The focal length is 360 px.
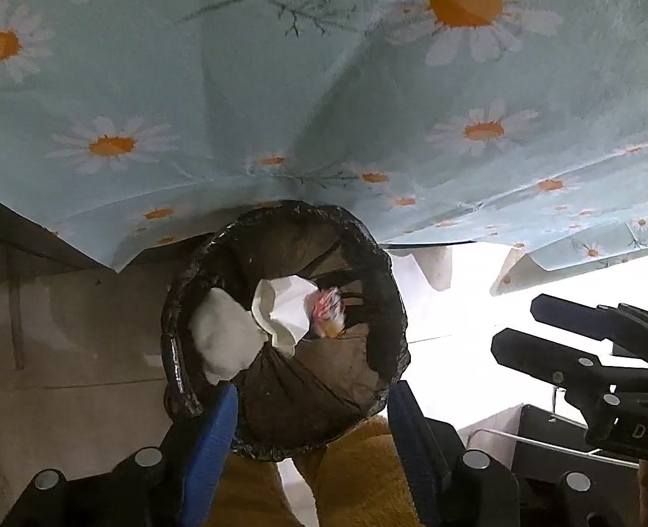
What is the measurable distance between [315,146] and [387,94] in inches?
2.68

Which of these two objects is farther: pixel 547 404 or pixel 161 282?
pixel 547 404

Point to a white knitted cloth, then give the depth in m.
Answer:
[226, 336], 0.355 m

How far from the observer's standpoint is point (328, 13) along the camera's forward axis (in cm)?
8.5

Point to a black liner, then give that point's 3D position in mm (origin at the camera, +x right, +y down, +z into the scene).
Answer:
[360,376], at (41, 122, 379)

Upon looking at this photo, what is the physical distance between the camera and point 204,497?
73 millimetres

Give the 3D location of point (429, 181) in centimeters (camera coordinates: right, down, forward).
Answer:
(7.9, -6.2, 25.8)

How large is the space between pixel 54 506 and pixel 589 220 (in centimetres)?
57.8

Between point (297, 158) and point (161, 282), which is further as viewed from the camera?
point (161, 282)

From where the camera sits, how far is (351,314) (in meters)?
0.421

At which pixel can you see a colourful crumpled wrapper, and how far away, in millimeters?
(327, 308), 409 millimeters

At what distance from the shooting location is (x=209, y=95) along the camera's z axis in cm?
12.6

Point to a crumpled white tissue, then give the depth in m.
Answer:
(287, 308), 0.389 m

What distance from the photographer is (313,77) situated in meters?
0.122

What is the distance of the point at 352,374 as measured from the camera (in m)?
0.384

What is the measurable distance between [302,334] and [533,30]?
360 mm

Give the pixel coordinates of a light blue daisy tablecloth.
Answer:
(313, 84)

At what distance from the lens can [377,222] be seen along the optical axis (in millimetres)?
399

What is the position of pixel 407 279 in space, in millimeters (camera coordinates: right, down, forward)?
(238, 44, 1018)

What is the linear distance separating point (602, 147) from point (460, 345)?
0.994m

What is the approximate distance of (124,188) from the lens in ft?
0.663

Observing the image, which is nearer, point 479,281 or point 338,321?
point 338,321
